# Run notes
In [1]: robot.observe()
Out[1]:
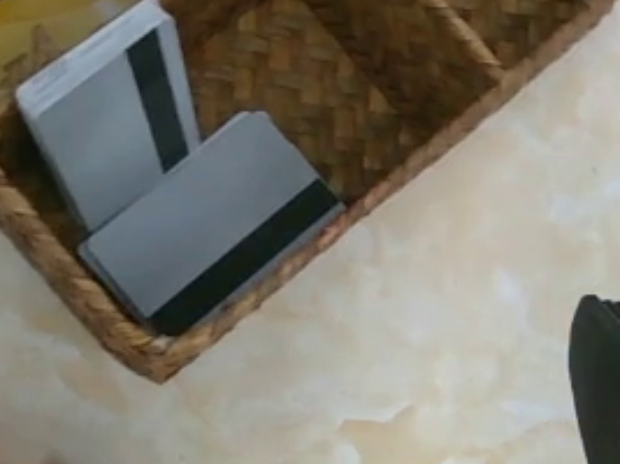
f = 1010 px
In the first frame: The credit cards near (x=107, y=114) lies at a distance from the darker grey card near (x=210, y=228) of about 2.6 inches.
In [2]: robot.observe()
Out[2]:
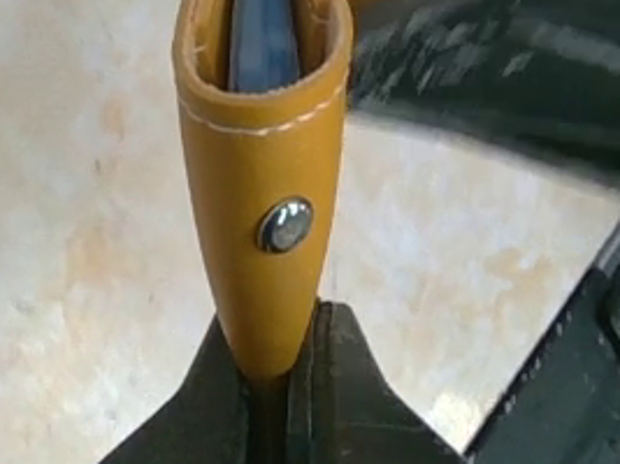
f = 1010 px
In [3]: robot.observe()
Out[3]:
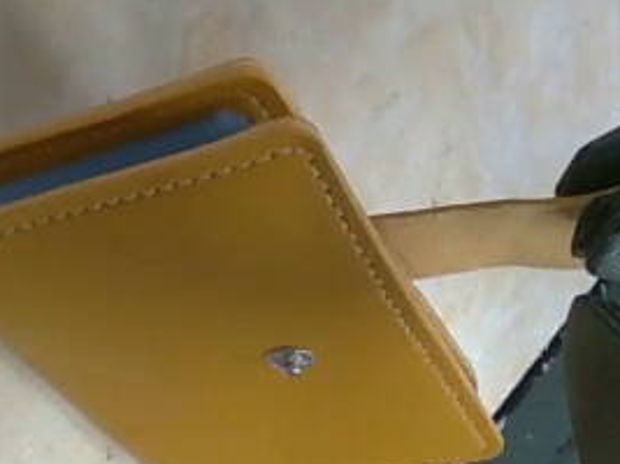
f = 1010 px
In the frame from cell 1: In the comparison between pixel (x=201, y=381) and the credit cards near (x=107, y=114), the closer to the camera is the credit cards near (x=107, y=114).
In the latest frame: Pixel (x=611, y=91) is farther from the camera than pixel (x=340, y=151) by 5.5 inches.
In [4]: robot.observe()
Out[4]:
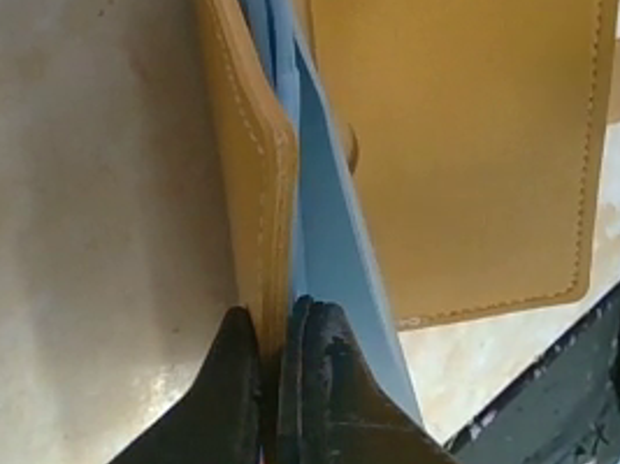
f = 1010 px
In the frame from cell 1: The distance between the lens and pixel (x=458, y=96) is 14.1 inches.
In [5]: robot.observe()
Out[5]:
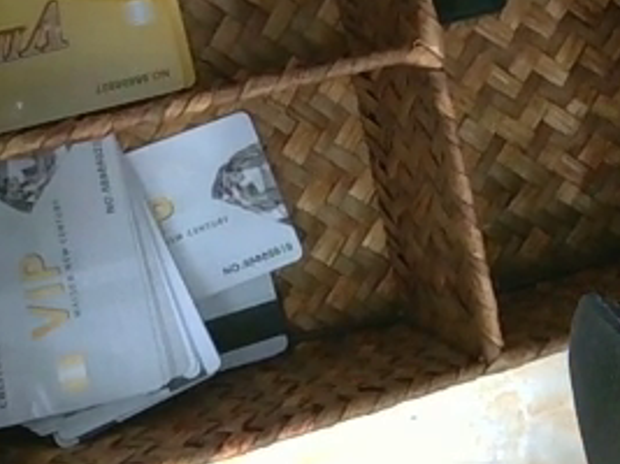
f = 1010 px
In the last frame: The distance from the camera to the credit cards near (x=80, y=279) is 12.2 inches.
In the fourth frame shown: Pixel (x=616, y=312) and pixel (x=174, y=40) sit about 12.6 inches from each other.
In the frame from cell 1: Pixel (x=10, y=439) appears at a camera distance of 13.9 inches.
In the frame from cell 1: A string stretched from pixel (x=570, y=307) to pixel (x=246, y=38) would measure 6.6 inches.
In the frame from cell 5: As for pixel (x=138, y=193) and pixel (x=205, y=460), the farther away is pixel (x=138, y=193).
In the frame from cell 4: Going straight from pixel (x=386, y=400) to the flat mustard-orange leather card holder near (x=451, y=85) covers 4.4 inches.
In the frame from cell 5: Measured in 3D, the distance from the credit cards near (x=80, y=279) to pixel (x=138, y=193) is 1.3 inches.
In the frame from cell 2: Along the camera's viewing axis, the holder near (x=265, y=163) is 3.9 inches out.
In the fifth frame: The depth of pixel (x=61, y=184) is 12.5 inches.
